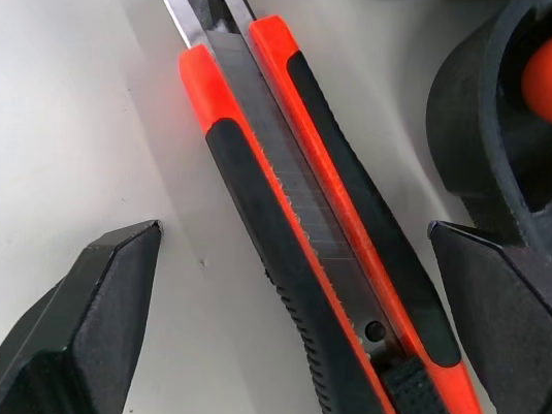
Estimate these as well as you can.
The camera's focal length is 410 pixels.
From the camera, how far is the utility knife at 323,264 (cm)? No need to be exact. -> About 9 centimeters
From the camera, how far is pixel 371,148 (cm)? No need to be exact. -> About 11 centimeters
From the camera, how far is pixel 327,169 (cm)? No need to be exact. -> About 9 centimeters
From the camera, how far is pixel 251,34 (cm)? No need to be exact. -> About 9 centimeters
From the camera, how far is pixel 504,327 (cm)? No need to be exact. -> About 7 centimeters
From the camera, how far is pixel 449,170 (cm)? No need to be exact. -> About 10 centimeters
